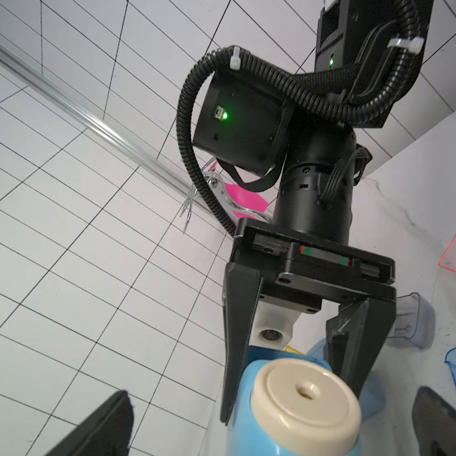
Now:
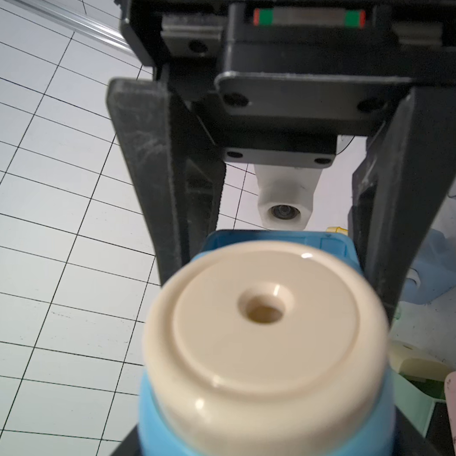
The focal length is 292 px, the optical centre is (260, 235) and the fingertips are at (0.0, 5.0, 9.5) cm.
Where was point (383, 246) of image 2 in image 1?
[351, 372]
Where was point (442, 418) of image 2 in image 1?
out of view
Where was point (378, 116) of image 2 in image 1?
[349, 300]
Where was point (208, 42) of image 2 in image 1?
[274, 250]
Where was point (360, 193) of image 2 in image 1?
[332, 336]
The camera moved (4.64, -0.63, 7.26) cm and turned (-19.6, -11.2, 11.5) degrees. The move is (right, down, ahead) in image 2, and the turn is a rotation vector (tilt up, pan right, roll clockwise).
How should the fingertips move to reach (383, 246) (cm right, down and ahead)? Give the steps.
Same point in image 1: (351, 372)
Lens distortion: small, but non-square pixels can throw off triangulation
Depth ≈ 7.8 cm
Right of the camera = (x − centre x) × depth / focal length = (383 − 260) × 7.8 / 292 = 3.3 cm
Down from the camera = (y − centre y) × depth / focal length = (246 − 235) × 7.8 / 292 = 0.3 cm
From the fingertips = (right, down, depth) − fingertips = (3.3, 0.3, 7.8) − (0.0, 5.0, 9.5) = (3.3, -4.7, -1.7) cm
Is that point where the fingertips would close? no
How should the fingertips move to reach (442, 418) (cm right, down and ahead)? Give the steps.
Same point in image 1: out of view, so can't triangulate
Depth ≈ 20.3 cm
Right of the camera ≈ 12.6 cm
Down from the camera ≈ 12.0 cm
From the fingertips = (right, down, depth) − fingertips = (12.6, 12.0, 20.3) − (0.0, 5.0, 9.5) = (12.6, 7.0, 10.8) cm
Is that point where the fingertips would close? no
